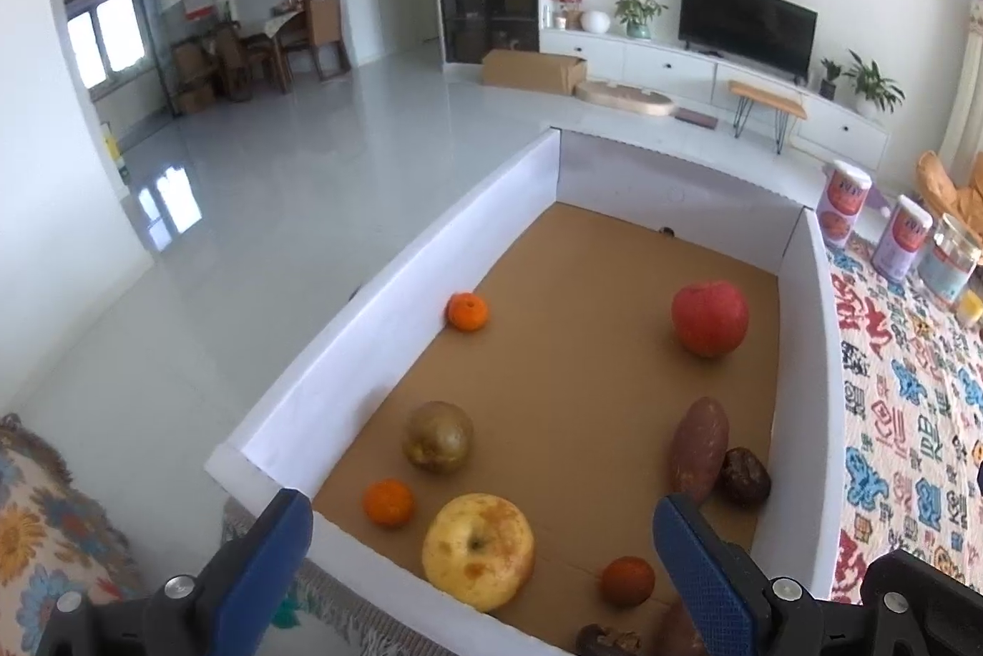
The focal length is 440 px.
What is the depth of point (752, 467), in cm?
25.3
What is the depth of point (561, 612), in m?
0.23
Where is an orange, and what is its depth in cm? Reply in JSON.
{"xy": [387, 503], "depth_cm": 26.1}
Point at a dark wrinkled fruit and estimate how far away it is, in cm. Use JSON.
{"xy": [745, 480], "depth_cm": 24.9}
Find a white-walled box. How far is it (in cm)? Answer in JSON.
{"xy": [292, 439], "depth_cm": 24.2}
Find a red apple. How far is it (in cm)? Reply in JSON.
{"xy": [709, 313], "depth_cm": 30.8}
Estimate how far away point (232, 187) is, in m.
1.87
